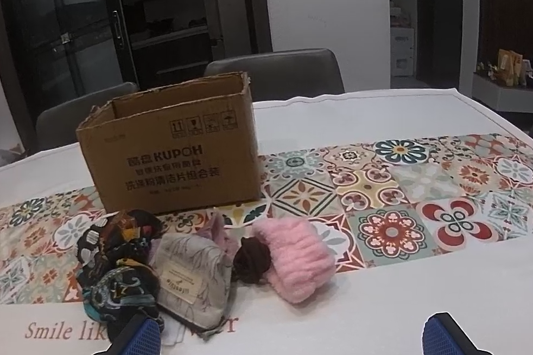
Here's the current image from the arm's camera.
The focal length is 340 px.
**Question:** Cropping away the lower part of the picture bit by bit, which of the grey fabric pouch located at (194, 279) or the patterned runner located at (421, 195) is the last to remain?
Options: the grey fabric pouch | the patterned runner
**Answer:** the patterned runner

**Question:** If a report wrongly lists one of the open cardboard box located at (171, 143) or the dark brown scrunchie located at (252, 262) as the smaller, which one does it list?
Options: the open cardboard box | the dark brown scrunchie
**Answer:** the open cardboard box

**Question:** Which would need the smaller protective sleeve, the dark brown scrunchie located at (252, 262) or the open cardboard box located at (171, 143)?
Options: the open cardboard box | the dark brown scrunchie
**Answer:** the dark brown scrunchie

**Question:** In a horizontally flipped copy of this photo, which side would the grey fabric pouch located at (194, 279) be on compared with the patterned runner located at (421, 195), left or right?
Options: left | right
**Answer:** right

**Question:** After mirroring the image left-to-right, which would appear higher, the grey fabric pouch located at (194, 279) or the patterned runner located at (421, 195)?
Options: the patterned runner | the grey fabric pouch
**Answer:** the patterned runner

**Question:** Splitting the image down the middle, would the right piece hold more or less of the patterned runner located at (421, 195) than the left piece?
Options: more | less
**Answer:** more

